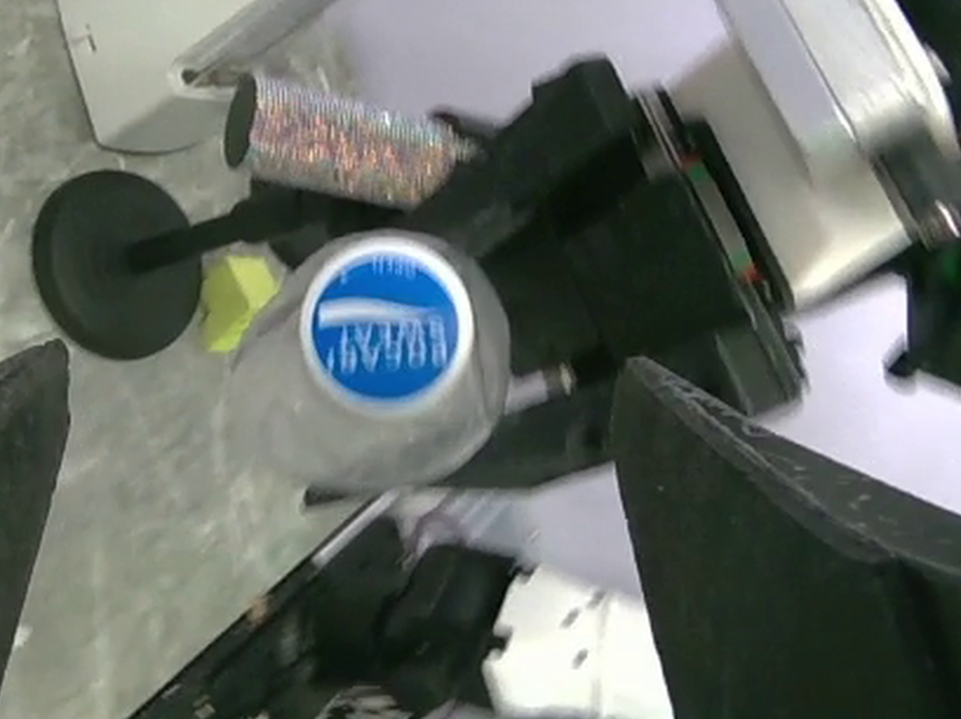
the blue cap - width = 1.1 inches.
depth to the bottle = 5.9 inches.
depth at the blue cap = 5.9 inches.
